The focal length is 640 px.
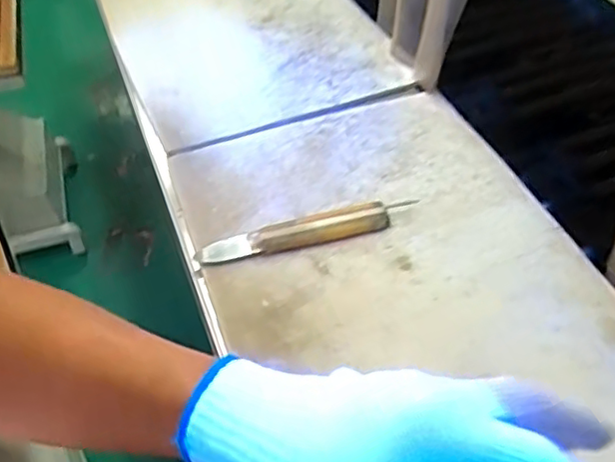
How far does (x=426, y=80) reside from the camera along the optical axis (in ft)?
2.274

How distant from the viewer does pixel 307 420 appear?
0.280 m

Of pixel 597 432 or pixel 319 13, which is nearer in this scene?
pixel 597 432

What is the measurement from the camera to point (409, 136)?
639mm

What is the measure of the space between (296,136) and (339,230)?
0.482ft

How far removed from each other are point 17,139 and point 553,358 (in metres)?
1.410

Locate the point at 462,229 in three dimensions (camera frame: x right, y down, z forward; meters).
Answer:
(0.132, -0.001, 0.547)

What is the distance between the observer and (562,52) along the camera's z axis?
87.2cm

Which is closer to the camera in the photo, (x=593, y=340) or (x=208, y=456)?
(x=208, y=456)

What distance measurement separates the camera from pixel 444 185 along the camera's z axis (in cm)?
58.9

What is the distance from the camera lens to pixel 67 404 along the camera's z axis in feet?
1.080

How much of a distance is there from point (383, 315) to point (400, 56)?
1.204ft

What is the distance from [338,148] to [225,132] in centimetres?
11.8

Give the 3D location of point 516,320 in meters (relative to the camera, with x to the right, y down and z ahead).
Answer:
(0.157, 0.067, 0.481)

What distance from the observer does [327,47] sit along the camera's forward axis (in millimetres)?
771

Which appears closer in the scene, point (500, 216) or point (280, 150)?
point (500, 216)

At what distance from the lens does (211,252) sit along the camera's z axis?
53.4cm

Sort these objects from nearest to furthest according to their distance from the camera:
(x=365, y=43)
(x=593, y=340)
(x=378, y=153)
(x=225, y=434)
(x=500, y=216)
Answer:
(x=225, y=434) < (x=593, y=340) < (x=500, y=216) < (x=378, y=153) < (x=365, y=43)

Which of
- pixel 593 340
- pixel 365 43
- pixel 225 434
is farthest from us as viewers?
pixel 365 43

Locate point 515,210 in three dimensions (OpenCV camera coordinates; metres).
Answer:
(0.181, -0.018, 0.559)

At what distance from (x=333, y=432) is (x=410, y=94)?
0.495 m

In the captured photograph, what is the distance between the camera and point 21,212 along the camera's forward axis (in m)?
1.489

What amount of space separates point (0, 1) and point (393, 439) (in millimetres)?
1426
